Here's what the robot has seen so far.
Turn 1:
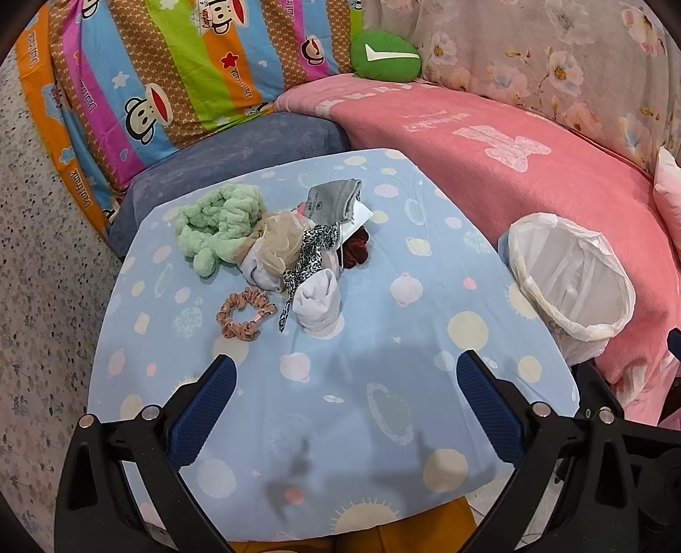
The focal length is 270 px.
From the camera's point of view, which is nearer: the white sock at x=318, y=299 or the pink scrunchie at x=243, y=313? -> the white sock
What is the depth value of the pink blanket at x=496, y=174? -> 461 mm
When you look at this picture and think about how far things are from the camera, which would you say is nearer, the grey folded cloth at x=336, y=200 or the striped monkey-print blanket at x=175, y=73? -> the grey folded cloth
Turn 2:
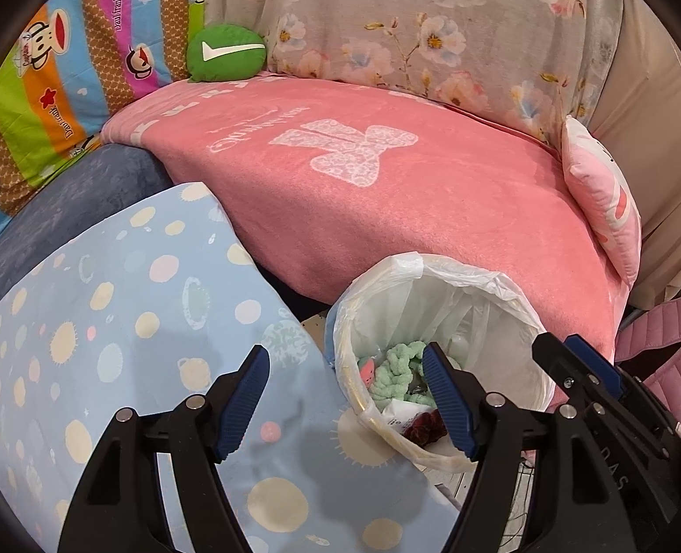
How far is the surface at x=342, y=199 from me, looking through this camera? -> 359 mm
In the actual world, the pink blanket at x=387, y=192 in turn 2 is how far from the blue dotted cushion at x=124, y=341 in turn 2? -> 395 mm
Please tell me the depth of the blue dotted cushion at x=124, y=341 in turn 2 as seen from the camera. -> 230 mm
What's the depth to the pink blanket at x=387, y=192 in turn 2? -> 367 mm
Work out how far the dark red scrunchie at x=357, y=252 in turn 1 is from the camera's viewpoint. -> 350 mm
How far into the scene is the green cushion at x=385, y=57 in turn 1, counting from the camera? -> 976 mm
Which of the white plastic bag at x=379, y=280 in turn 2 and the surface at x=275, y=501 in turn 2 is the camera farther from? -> the white plastic bag at x=379, y=280 in turn 2
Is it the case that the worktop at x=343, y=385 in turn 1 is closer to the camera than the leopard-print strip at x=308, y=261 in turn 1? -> yes
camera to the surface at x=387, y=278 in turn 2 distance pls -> 302 mm
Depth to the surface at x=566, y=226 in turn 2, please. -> 381 mm
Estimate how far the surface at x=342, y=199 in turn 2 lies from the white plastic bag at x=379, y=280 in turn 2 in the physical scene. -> 133 mm
